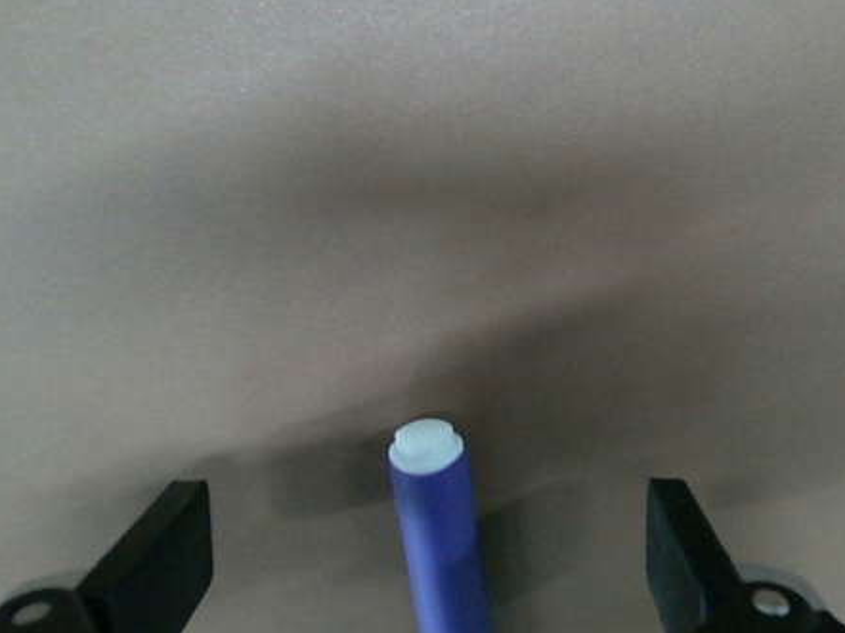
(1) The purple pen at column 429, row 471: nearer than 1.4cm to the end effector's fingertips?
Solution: No.
